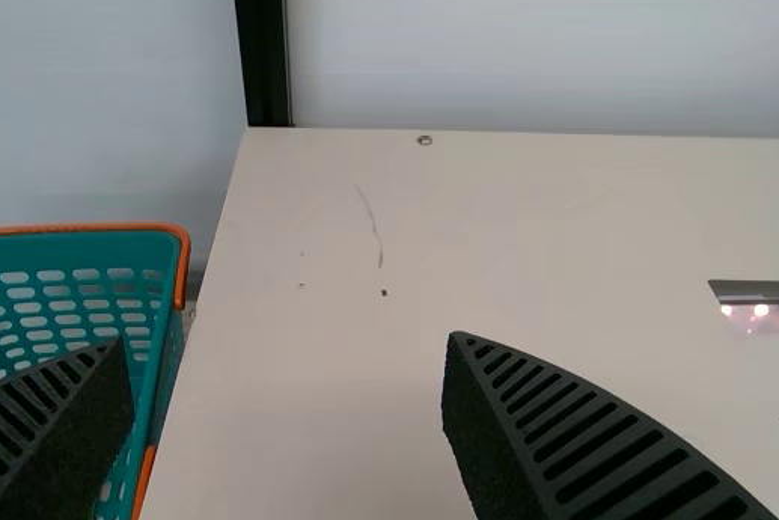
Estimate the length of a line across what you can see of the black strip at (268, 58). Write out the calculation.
Real size ~ 4.0 cm
Opposite edges: (241, 60), (287, 57)
Size in pixels = sqrt((287 - 241)**2 + (60 - 57)**2) = 46 px
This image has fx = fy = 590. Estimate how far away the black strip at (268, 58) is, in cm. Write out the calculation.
Depth = focal length * real size / size in pixels = 590 * 4.0 / 46 = 51.3 cm
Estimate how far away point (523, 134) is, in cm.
54.9
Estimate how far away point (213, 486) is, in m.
0.314
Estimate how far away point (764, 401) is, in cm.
34.9
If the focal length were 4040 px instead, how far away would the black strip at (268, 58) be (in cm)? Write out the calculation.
Depth = focal length * real size / size in pixels = 4040 * 4.0 / 46 = 351.3 cm
